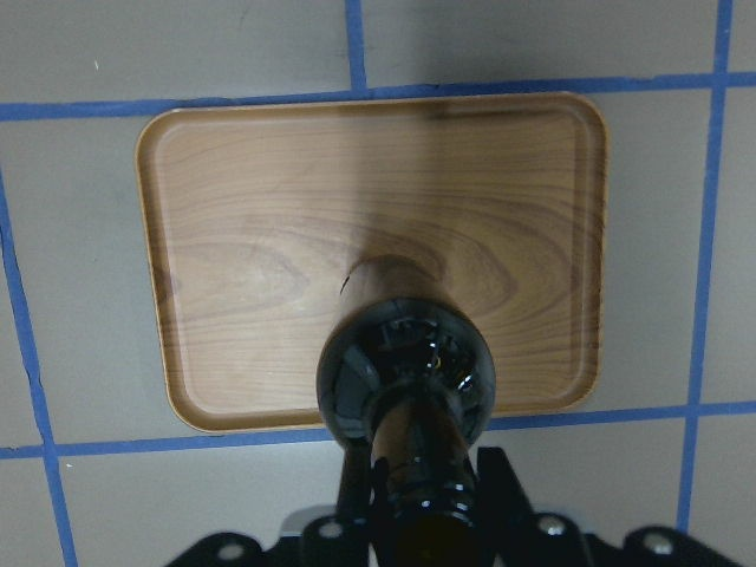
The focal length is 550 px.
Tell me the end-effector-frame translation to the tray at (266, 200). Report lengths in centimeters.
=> 8.9 left; 9.2 up; 21.6 forward
